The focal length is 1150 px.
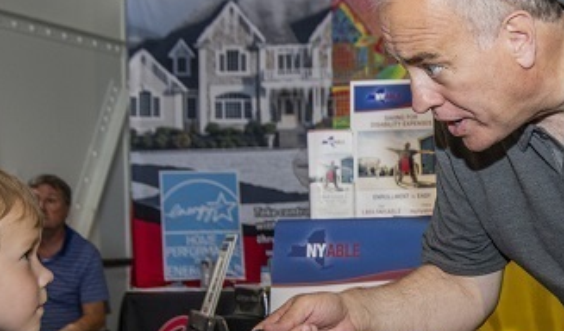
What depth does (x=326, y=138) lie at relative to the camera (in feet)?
12.4

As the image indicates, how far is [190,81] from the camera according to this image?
7.36 m

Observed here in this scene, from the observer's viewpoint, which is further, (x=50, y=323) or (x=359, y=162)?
(x=50, y=323)

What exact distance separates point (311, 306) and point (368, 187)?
5.58ft

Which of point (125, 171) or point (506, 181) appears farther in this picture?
point (125, 171)

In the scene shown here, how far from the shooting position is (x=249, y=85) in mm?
7274

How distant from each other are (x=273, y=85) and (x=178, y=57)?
0.66 meters

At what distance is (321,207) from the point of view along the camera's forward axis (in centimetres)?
378

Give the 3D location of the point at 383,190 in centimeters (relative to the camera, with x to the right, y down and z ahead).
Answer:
(33, 8, 374)

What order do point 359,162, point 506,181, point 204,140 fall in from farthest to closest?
1. point 204,140
2. point 359,162
3. point 506,181

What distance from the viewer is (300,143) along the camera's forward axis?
7166 mm

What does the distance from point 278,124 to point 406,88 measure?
359cm

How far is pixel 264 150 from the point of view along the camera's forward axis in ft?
23.6

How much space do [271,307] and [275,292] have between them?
0.07 meters

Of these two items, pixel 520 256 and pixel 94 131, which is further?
pixel 94 131

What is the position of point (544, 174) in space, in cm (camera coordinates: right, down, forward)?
(48, 2, 209)

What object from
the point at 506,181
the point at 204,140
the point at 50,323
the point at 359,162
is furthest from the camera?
the point at 204,140

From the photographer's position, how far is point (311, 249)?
11.8 feet

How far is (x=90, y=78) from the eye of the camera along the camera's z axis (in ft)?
26.0

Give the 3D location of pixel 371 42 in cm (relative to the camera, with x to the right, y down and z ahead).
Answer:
(55, -75, 700)

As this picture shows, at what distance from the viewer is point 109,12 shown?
815 cm

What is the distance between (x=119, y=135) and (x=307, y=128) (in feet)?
4.93

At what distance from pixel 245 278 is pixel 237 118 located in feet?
3.35
